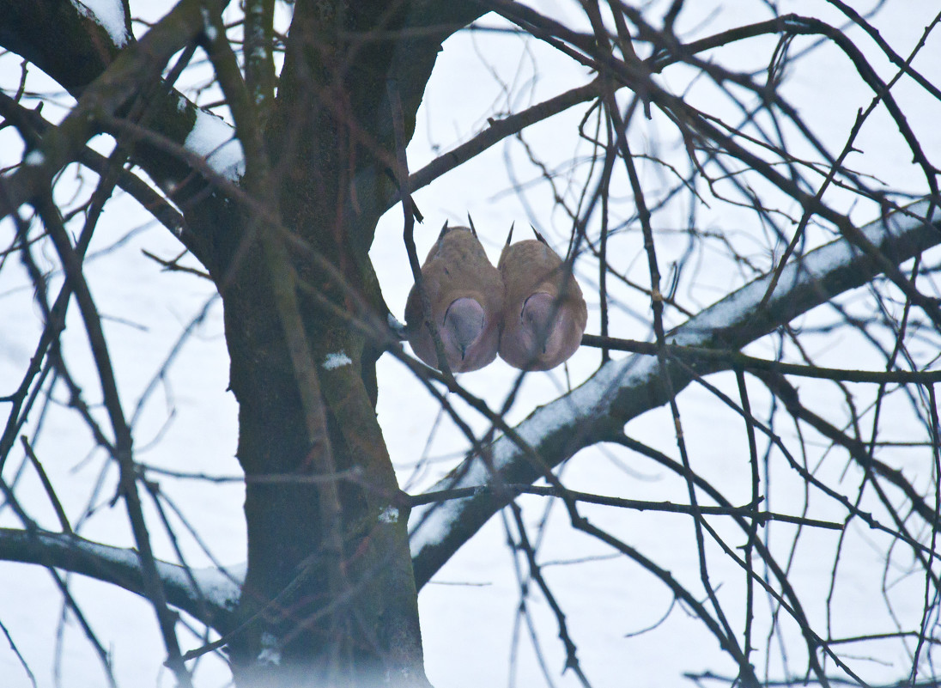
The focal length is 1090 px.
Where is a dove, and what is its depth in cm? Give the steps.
Pixel: (457, 303)
Opposite edges: (457, 371), (458, 228)
Apparent span = √((458 − 457)² + (371 − 228)²) = 143 px
Actual span ≈ 17.0 cm
Distance = focal length × actual span / apparent span = 1090 × 17.0 / 143 = 129.6 cm
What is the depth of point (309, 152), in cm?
106.8
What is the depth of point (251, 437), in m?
1.125
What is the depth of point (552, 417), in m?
1.311
